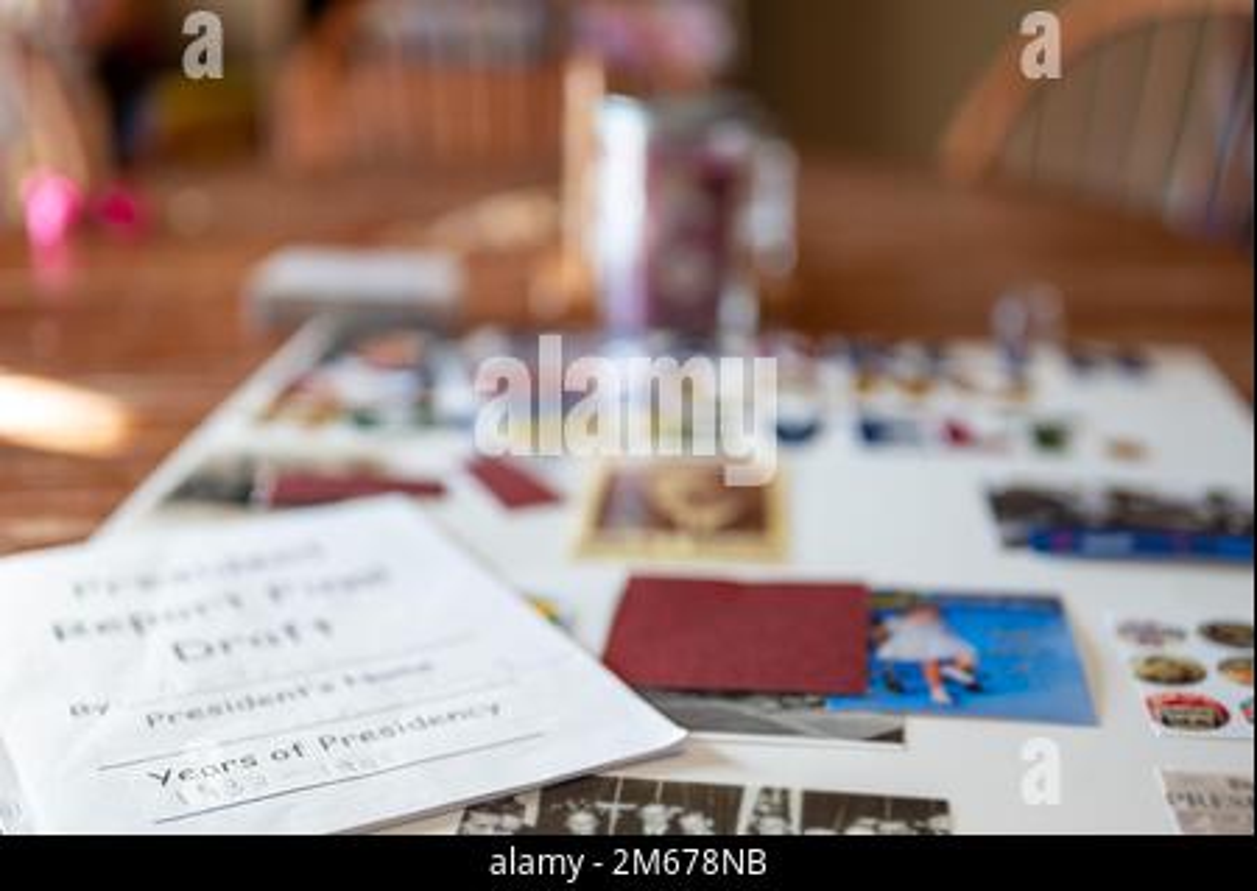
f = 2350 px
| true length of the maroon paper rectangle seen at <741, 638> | 3.7 inches |
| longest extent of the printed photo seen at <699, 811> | 6.1 inches |
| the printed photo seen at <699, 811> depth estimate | 29.7 inches |
